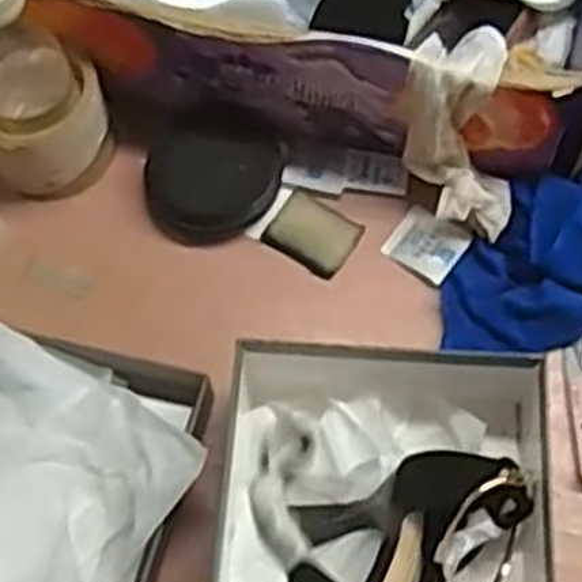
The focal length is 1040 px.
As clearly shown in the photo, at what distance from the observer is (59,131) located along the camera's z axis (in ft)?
2.263

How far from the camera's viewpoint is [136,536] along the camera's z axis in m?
0.604

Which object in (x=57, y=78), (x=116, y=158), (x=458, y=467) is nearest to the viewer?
(x=458, y=467)

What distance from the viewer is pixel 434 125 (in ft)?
2.075

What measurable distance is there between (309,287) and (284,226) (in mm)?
48

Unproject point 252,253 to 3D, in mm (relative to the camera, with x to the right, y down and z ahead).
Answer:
(-26, -26, 716)

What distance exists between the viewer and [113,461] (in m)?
0.635

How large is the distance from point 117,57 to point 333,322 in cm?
24.6

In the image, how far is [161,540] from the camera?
2.129ft

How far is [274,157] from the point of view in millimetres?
715

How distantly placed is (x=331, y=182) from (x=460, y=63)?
0.161 meters

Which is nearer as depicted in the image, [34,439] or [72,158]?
[34,439]

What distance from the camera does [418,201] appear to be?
2.392 feet

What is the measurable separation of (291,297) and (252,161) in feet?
0.318

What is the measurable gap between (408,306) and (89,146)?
24.2 cm

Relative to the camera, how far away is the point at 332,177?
73.9 centimetres

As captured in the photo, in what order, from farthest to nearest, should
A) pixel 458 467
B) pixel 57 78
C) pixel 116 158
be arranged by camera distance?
pixel 116 158 → pixel 57 78 → pixel 458 467

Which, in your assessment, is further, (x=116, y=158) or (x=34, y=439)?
(x=116, y=158)

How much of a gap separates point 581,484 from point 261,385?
207 millimetres

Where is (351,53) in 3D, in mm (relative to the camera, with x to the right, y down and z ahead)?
(37, -145, 626)

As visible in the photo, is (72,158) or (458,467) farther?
(72,158)

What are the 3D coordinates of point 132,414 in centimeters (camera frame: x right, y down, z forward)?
(-9.4, 7.2, 63.4)

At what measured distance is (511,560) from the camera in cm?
63.0
